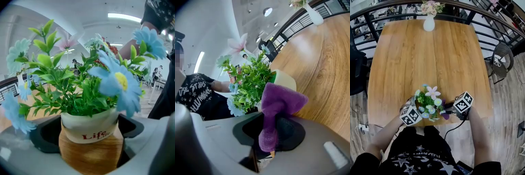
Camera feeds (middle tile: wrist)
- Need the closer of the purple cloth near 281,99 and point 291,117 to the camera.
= point 291,117
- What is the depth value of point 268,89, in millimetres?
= 94
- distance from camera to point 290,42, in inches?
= 15.0
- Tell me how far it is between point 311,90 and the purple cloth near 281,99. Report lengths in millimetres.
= 84
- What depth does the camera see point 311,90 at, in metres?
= 0.093
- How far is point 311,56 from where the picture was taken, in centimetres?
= 12.1
